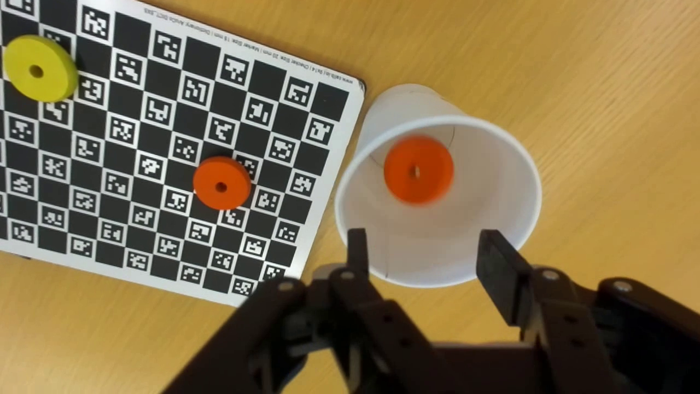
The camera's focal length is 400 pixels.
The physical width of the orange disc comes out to 37 millimetres.
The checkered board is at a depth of 267 millimetres.
